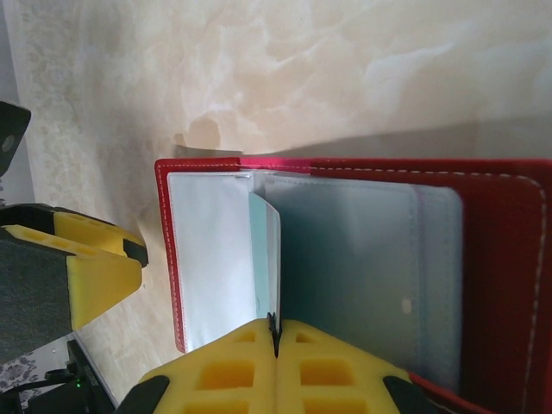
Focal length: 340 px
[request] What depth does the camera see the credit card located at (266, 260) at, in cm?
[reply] I'd estimate 11.9 centimetres.
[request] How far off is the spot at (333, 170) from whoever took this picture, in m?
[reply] Maybe 0.097 metres.
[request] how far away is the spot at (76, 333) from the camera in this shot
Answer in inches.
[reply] About 18.5 inches from the camera.
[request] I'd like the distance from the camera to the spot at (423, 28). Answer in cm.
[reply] I'd say 7.6 centimetres.
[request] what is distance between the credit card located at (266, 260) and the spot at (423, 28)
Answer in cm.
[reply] Looks like 8.1 centimetres.
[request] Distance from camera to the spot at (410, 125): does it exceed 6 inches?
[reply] no
